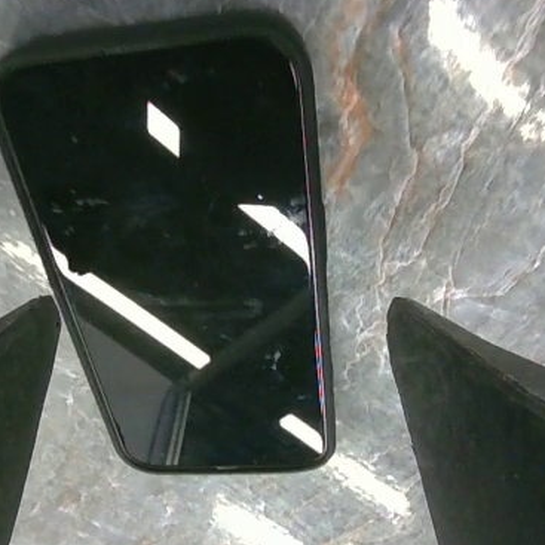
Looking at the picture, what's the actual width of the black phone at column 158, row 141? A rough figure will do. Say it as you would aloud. Eight centimetres
